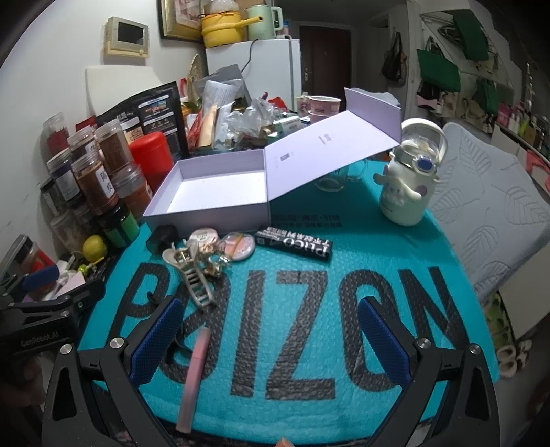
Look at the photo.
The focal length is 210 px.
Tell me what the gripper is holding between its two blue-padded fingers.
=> Nothing
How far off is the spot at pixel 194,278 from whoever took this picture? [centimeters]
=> 26.0 cm.
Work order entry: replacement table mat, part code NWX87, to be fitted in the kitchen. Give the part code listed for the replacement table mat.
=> The part code for the replacement table mat is NWX87.
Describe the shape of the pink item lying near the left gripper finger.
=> It is a long, thin, flat strip.
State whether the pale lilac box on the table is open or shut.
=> Open
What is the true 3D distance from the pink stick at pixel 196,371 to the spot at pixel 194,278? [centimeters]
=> 12.1 cm.
